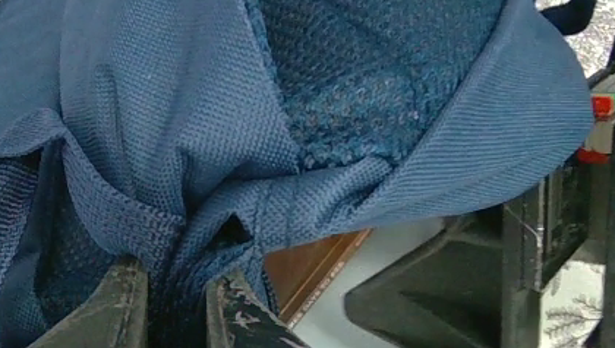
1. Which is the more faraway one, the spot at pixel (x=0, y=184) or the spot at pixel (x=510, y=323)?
spot at pixel (x=510, y=323)
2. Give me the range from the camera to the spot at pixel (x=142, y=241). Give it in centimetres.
12.0
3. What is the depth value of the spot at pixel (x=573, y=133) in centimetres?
17.1
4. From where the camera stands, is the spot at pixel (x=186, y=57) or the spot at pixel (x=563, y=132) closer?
spot at pixel (x=186, y=57)
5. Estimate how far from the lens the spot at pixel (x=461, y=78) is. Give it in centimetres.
14.8
